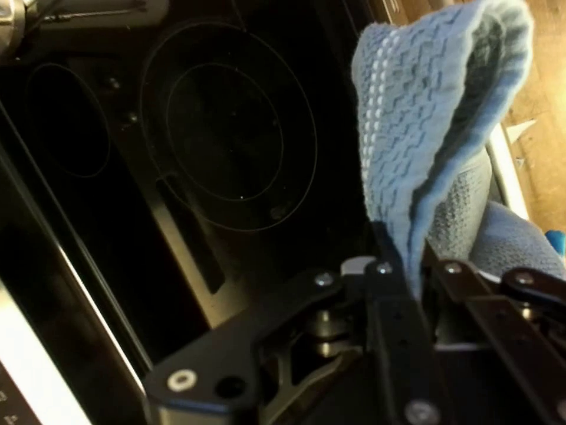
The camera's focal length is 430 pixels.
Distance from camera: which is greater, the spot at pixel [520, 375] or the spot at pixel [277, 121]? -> The spot at pixel [277, 121].
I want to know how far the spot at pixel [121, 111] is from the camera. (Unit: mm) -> The spot at pixel [121, 111] sits about 540 millimeters away.
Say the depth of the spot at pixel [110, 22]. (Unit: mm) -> The camera is 499 millimeters from the spot at pixel [110, 22].
